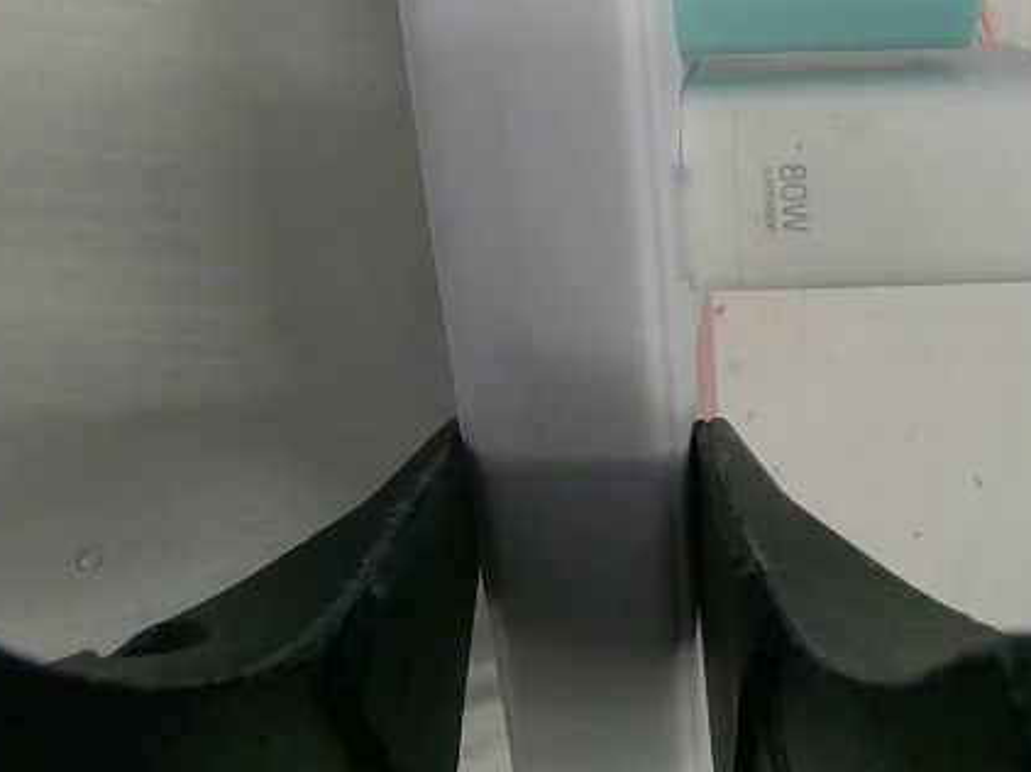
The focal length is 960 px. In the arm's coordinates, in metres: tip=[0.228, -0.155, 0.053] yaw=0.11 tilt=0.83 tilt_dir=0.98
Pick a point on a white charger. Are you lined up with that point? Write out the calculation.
White charger: at (888, 167)
Spot straight below the gripper: (460, 351)
Offset right in the picture ≈ 0.027 m
Offset up in the picture ≈ 0.042 m
Picture right, in the arm's axes = (cos(yaw), sin(yaw)) = (cos(0.11), sin(0.11)) = (0.994, 0.110)
Picture up, in the arm's axes = (-sin(yaw), cos(yaw)) = (-0.110, 0.994)
Move = offset right × picture right + offset up × picture up = 0.027 × (0.994, 0.110) + 0.042 × (-0.110, 0.994) = (0.022, 0.045) m
Target = tip + move = (0.228, -0.155) + (0.022, 0.045) = (0.250, -0.110) m
Length of the move = √(0.022² + 0.045²) = 0.050 m
Lined up (within 0.02 m)? 0.050 ≥ 0.02, so no
